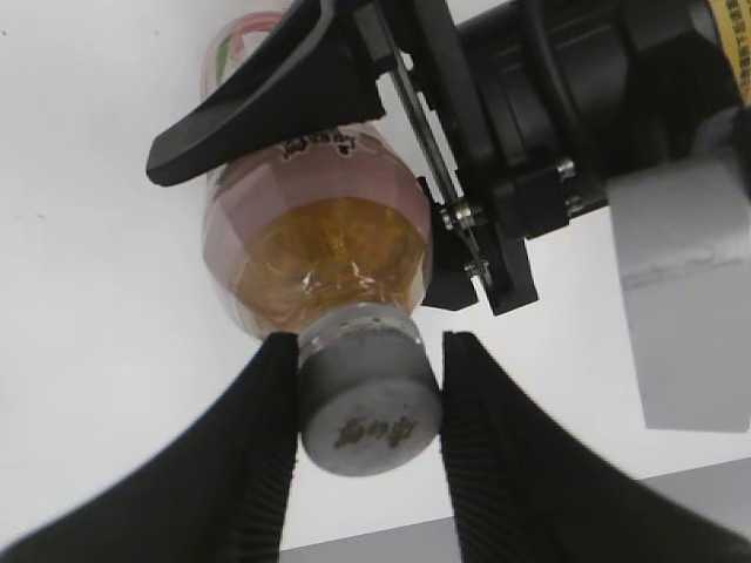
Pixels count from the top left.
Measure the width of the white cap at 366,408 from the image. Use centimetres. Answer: Something like 2.7 centimetres.
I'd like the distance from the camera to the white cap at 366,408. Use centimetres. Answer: 11.0 centimetres.
